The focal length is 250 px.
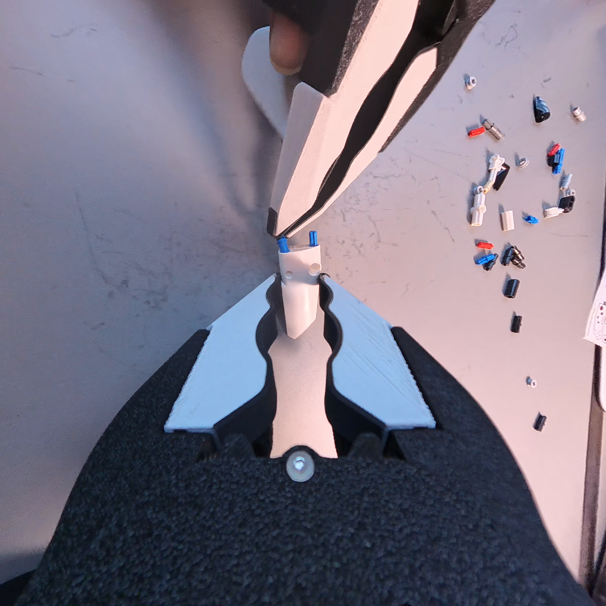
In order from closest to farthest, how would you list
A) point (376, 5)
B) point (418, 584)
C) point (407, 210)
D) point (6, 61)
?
point (418, 584) → point (376, 5) → point (6, 61) → point (407, 210)

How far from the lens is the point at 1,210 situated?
111 millimetres

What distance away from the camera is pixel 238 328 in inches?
3.73

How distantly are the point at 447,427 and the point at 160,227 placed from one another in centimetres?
14.9

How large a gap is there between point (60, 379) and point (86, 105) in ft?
0.429

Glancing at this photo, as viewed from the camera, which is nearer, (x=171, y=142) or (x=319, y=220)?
(x=171, y=142)

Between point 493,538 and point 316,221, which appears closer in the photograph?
point 493,538

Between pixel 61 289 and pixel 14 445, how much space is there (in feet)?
0.238

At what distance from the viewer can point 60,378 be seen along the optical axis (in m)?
0.120

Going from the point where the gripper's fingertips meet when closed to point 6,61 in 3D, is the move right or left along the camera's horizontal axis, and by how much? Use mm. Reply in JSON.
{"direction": "left", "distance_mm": 129}

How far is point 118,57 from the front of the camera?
0.125 metres

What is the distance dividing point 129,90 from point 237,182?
6.4cm

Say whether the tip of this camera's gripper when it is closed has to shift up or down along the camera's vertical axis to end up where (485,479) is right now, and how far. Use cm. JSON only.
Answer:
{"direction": "down", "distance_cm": 5.2}

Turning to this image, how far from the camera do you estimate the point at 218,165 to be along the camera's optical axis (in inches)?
5.61

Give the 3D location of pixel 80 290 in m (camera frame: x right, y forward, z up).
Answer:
(-0.107, 0.122, 0.006)

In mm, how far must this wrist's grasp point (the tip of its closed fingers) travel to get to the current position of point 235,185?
66

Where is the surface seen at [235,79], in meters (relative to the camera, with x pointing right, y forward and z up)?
(-0.038, 0.144, 0.126)

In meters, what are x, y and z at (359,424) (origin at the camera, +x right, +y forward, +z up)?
(0.015, 0.068, -0.032)

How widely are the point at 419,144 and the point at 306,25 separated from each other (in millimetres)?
144

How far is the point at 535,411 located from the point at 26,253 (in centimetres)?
39.6

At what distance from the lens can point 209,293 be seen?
5.61 inches

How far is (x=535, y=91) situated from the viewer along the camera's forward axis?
23.6 cm

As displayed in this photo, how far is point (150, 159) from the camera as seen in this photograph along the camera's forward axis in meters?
0.131

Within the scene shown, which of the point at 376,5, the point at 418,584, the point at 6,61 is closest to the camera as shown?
the point at 418,584

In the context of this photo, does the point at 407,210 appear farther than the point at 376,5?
Yes

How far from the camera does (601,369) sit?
0.928 feet

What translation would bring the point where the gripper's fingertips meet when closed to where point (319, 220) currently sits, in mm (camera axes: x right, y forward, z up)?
(11, 12, 39)
